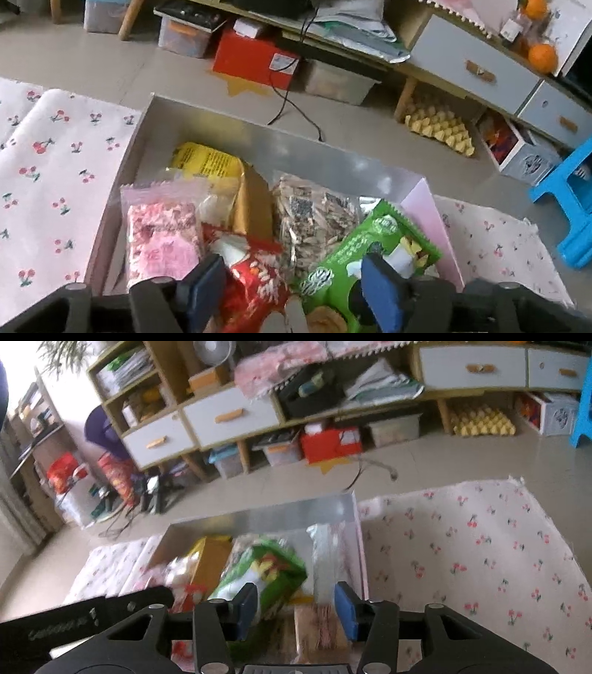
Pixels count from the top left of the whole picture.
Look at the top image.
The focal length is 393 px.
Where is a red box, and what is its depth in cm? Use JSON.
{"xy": [254, 58], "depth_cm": 102.9}
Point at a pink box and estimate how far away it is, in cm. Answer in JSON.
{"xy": [422, 203], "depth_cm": 33.9}
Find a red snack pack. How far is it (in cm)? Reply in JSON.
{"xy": [265, 307], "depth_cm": 16.9}
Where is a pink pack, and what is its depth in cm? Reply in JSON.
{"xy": [162, 240], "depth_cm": 17.3}
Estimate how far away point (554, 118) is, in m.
1.17
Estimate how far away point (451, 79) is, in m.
1.09
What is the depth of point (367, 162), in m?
0.34
